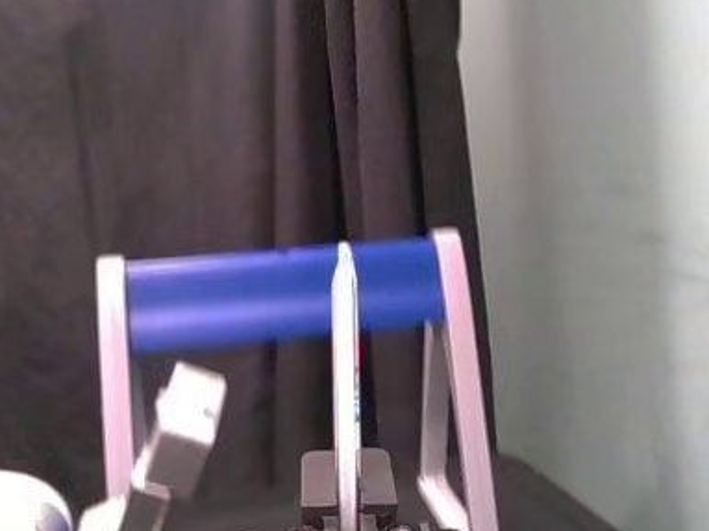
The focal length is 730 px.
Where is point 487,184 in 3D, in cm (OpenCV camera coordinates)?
(25.0, -15.6, 139.5)

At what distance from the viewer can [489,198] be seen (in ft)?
4.602

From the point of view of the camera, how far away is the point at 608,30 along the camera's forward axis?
39.78 inches

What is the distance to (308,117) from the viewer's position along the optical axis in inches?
43.20

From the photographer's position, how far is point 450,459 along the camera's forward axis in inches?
33.13

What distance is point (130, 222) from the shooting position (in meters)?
1.228

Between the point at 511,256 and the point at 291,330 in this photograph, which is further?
the point at 511,256

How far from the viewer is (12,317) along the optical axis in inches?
49.61

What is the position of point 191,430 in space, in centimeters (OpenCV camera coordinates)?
(-6.9, 7.0, 31.1)

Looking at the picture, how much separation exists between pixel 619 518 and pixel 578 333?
280 mm

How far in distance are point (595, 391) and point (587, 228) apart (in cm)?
25.3

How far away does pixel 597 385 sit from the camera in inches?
45.56

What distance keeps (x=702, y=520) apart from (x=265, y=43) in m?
0.917

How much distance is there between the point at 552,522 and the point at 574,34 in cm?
71.0

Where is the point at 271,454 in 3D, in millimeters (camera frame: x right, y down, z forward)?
(-135, 301, 1188)

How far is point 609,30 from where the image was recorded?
1.006m

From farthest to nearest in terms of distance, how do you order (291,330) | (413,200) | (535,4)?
1. (535,4)
2. (413,200)
3. (291,330)

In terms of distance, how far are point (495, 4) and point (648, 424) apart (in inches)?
29.02

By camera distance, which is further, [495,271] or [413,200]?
[495,271]

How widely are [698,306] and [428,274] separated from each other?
47.8 centimetres

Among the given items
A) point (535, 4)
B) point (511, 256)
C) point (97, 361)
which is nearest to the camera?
point (535, 4)

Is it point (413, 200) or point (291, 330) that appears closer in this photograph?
point (291, 330)

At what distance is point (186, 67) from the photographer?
46.93 inches
